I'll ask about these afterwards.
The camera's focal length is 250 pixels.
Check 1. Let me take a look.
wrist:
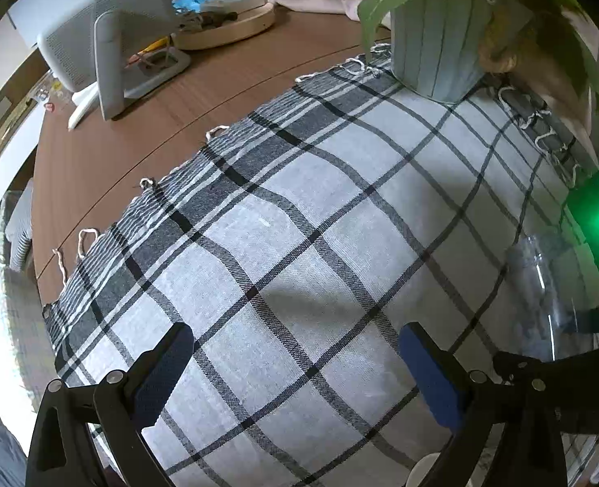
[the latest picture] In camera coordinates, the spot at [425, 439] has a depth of 113 mm.
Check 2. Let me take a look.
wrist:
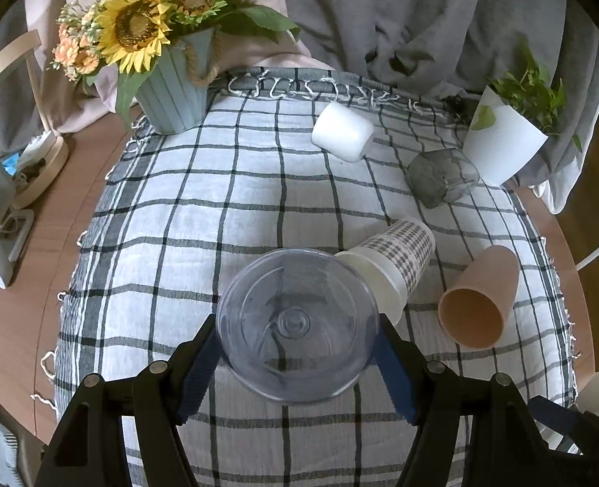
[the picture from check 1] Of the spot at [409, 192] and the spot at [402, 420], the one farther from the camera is the spot at [409, 192].
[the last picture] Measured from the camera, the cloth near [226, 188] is 273 mm away.
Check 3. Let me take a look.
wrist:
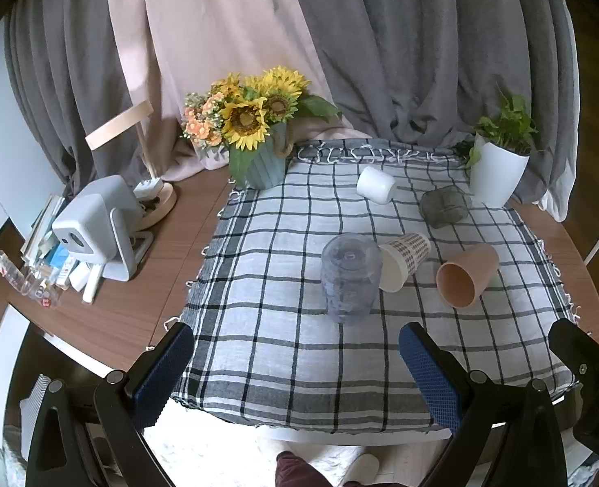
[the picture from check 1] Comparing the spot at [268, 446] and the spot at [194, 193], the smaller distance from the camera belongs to the spot at [268, 446].
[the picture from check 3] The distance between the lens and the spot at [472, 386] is 56 mm.
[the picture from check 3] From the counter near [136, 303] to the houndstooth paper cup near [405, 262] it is 461 mm.
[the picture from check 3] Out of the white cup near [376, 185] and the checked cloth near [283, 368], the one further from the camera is the white cup.
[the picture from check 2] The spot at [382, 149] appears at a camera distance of 343 mm.
